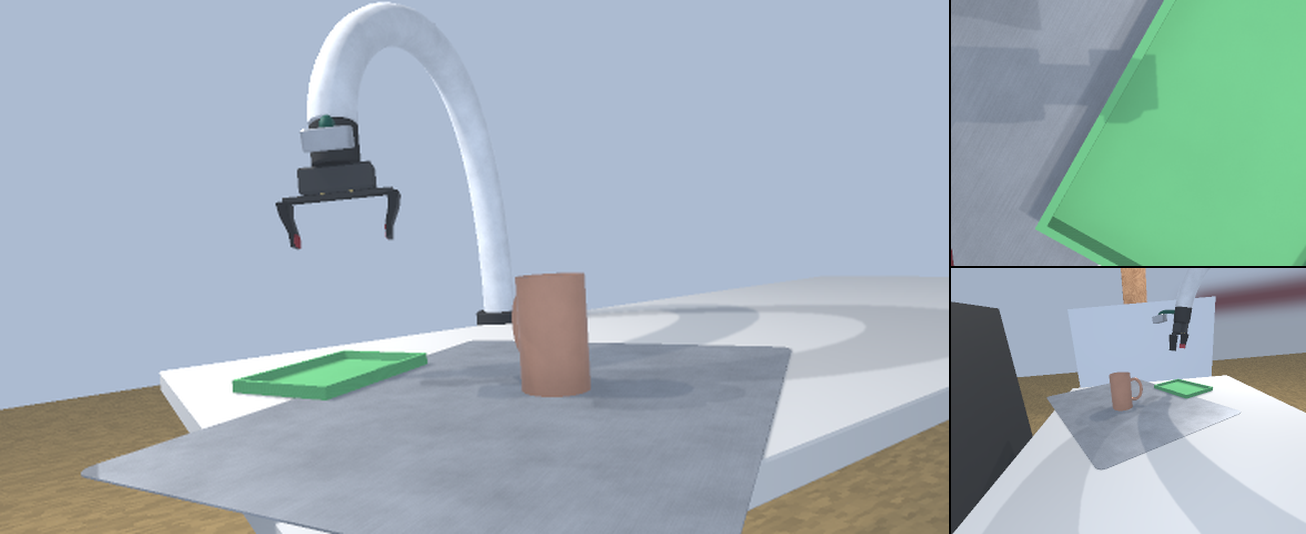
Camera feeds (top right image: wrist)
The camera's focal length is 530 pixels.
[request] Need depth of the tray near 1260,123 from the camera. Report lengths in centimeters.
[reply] 25.3 cm
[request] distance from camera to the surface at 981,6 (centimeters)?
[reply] 25.8 cm
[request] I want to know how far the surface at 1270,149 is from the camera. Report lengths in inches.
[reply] 10.1 in
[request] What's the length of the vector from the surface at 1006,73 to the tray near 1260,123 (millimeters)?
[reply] 127 mm
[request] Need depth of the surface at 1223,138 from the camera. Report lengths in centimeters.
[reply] 25.7 cm
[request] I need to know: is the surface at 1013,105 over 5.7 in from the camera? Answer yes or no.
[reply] yes
